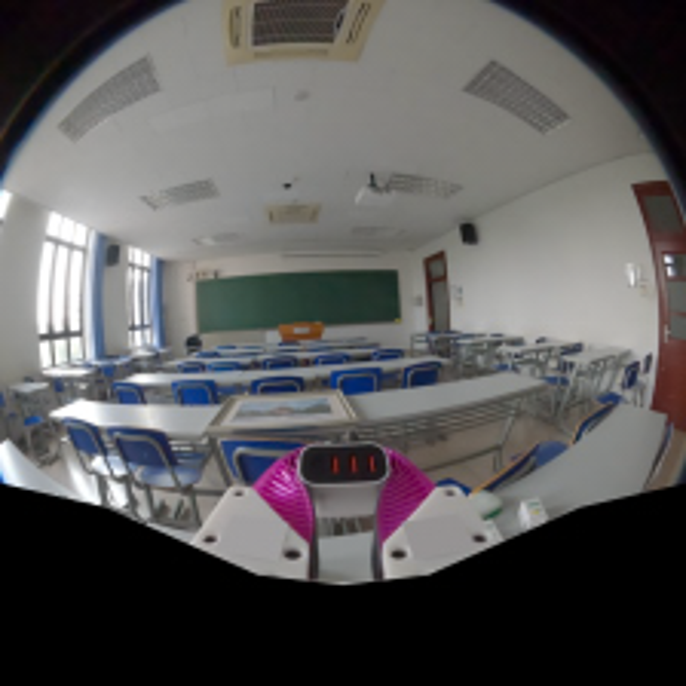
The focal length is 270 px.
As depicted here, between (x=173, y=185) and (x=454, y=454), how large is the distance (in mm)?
4450

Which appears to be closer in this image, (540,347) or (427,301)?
(540,347)

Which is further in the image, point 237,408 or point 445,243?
point 445,243

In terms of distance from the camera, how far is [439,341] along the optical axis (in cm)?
528.3

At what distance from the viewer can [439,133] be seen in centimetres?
203.0

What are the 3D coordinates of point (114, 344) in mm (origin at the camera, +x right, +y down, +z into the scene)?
(-4435, 50, 3731)

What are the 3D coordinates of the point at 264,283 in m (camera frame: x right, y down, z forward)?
(-2.047, -1.530, 6.683)

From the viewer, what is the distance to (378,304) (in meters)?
7.40

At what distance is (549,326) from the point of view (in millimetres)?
3095

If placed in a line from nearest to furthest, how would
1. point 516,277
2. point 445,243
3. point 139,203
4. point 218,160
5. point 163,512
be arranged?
point 163,512 → point 218,160 → point 139,203 → point 516,277 → point 445,243

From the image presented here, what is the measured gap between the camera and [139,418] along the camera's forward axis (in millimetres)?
1000

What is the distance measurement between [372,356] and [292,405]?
1.74 metres

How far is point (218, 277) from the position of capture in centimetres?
645.9

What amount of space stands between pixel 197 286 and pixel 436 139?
643.7cm

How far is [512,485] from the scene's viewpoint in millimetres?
490

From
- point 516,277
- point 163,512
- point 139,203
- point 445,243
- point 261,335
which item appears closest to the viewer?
point 163,512

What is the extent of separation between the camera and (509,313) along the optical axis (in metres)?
4.00

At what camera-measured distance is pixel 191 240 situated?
4.77 m

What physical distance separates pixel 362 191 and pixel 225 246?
3938 millimetres

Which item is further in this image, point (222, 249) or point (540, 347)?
point (222, 249)

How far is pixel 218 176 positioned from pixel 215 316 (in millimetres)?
4407

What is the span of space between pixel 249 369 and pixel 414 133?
3117mm

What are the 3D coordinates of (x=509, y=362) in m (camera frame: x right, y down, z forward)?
(2.163, 0.272, 2.997)
